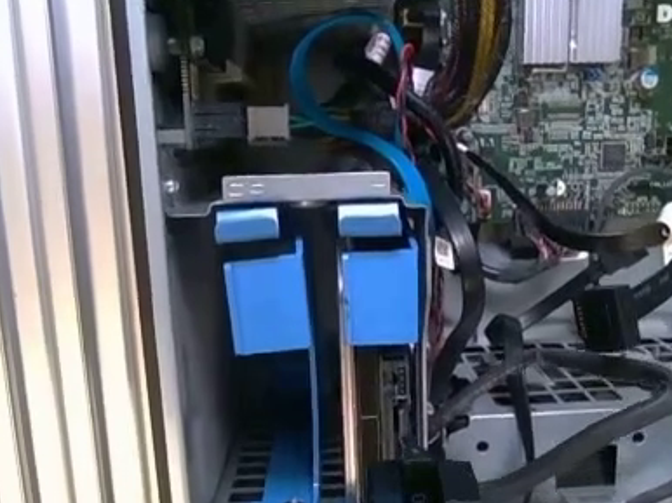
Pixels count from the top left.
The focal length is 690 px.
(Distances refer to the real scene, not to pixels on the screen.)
**Question:** What's the length of the vector from the spot at (392, 435) to the spot at (415, 225)? Roughly is fine. Reply in plain English.
**Answer:** Best guess: 62 millimetres.

**Question:** What's the length of the vector from the spot at (488, 415) to the spot at (260, 270)? Roughly is fine. Reply in plain English.
**Answer:** Best guess: 118 millimetres.

**Question:** What's the length of the vector from the spot at (108, 284) to the spot at (263, 274)? Roughly is fine. Reply in plain English.
**Answer:** Best guess: 183 millimetres.

**Question:** Which is the more distant of the spot at (108, 284) and the spot at (392, 435)? Reply in plain English.
**Answer:** The spot at (108, 284) is deeper.

**Question:** What depth does the camera see the spot at (260, 270) at? Roughly is fine. Reply in plain English.
**Answer:** 184 millimetres or so.

**Question:** What's the camera depth reading for the spot at (295, 197)? Roughly is fine. Reply in plain English.
**Answer:** About 182 millimetres.

**Question:** Are the camera and the spot at (415, 225) more than 100 millimetres apart? Reply YES or NO.
**Answer:** YES

**Question:** How far does the spot at (263, 274) lie from the point of view of this shot? Roughly is fine. Reply in plain English.
**Answer:** Around 184 millimetres.

